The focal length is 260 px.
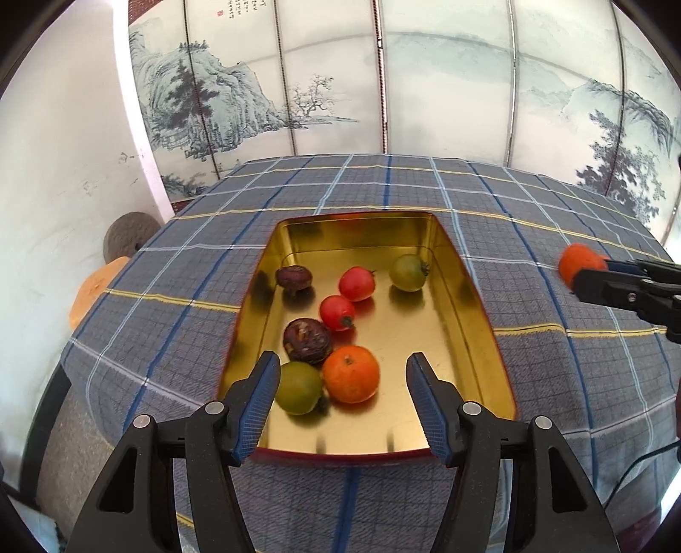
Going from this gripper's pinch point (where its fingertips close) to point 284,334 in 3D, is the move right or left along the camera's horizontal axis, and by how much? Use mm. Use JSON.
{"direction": "left", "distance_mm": 44}

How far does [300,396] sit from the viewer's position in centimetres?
15.4

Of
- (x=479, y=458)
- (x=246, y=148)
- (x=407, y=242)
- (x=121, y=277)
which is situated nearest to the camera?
(x=479, y=458)

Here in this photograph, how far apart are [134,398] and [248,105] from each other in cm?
129.3

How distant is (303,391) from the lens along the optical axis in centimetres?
15.5

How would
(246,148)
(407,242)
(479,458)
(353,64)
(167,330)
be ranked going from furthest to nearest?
(246,148), (353,64), (407,242), (167,330), (479,458)

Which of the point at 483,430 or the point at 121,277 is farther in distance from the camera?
the point at 121,277

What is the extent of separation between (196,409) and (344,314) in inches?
5.78

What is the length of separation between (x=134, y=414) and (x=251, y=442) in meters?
0.195

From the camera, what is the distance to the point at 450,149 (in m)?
0.818

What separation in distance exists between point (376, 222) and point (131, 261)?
42.1 cm

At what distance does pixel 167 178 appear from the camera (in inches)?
51.49

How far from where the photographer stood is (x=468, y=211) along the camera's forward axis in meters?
0.361

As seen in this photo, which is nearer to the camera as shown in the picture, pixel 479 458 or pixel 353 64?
pixel 479 458

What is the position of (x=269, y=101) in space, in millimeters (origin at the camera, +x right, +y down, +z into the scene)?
(-336, -870, 956)

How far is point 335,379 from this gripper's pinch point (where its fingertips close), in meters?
0.039

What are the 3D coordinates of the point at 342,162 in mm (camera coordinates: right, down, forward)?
(2, -301, 577)

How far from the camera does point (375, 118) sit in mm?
822

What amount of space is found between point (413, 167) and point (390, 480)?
569mm

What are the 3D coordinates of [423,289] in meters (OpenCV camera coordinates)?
(0.080, 0.001, 0.249)

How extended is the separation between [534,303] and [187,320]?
14.47 inches

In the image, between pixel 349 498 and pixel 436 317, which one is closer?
pixel 349 498

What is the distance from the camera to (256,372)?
0.092m

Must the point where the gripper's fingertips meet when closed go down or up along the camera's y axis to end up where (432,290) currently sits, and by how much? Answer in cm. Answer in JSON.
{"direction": "up", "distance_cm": 3.2}

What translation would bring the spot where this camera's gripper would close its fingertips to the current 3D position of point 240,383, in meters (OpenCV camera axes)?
(-0.036, 0.000, -0.045)

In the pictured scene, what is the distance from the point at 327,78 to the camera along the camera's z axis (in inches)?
31.08

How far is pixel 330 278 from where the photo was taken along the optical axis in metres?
0.272
